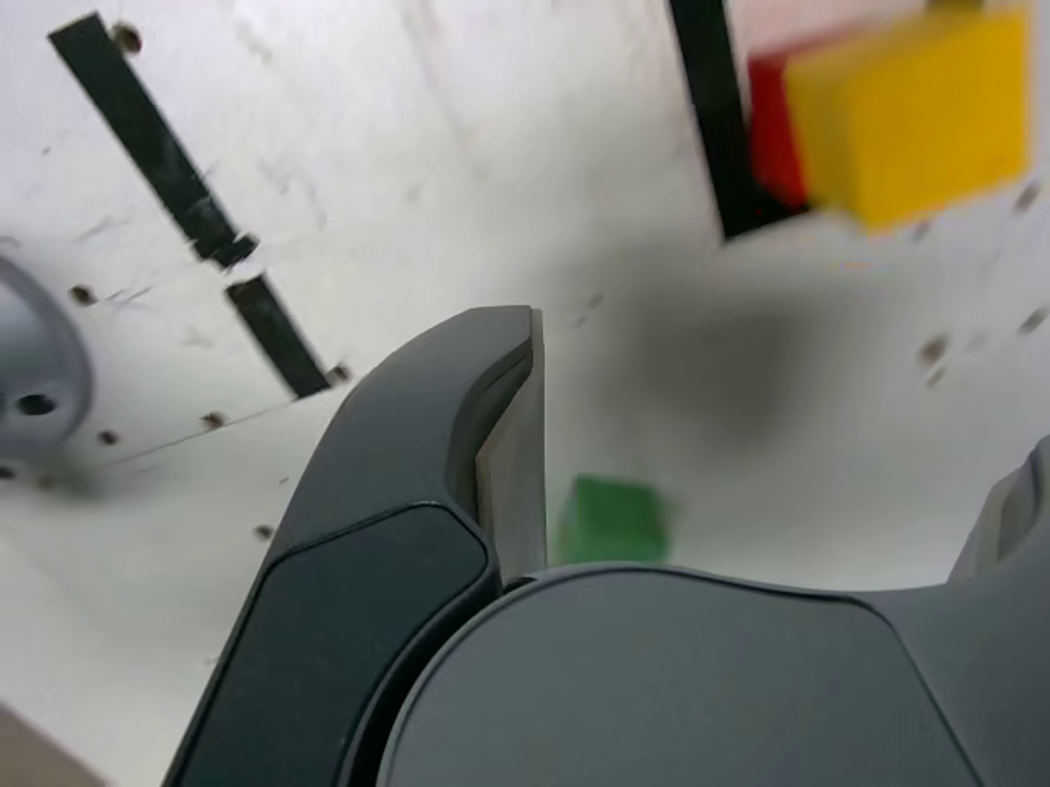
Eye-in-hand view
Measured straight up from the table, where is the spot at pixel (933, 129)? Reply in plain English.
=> The spot at pixel (933, 129) is 0.081 m above the table.
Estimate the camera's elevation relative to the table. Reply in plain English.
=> The lens's height over the table is 0.240 m.
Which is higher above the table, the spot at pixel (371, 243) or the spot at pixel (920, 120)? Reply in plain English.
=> Of the spot at pixel (371, 243) and the spot at pixel (920, 120), the spot at pixel (920, 120) is higher.
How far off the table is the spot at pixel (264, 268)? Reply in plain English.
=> Measured up from the table, the spot at pixel (264, 268) is at 0.000 m.
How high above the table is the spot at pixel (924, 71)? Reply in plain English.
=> Relative to the table, the height of the spot at pixel (924, 71) is 0.080 m.
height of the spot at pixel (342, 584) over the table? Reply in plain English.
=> The spot at pixel (342, 584) is 0.191 m above the table.
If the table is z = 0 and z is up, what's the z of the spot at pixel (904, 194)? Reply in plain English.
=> Relative to the table, the height of the spot at pixel (904, 194) is 0.082 m.
